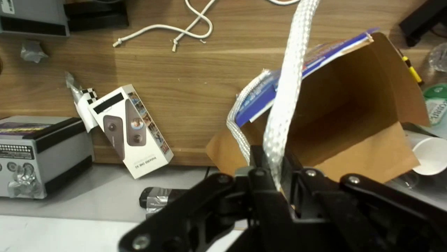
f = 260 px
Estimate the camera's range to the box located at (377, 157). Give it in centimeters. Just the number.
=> 46.2
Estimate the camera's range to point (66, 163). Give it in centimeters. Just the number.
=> 62.6
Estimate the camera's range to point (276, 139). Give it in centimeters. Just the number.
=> 15.2
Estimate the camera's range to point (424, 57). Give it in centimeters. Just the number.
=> 61.3
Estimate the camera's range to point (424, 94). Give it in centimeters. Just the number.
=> 61.6
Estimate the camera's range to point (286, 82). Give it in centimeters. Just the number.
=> 15.8
